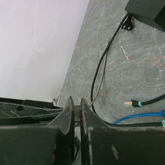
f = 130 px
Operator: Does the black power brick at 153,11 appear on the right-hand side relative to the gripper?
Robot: Yes.
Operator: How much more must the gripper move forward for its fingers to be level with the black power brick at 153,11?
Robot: 170 millimetres.
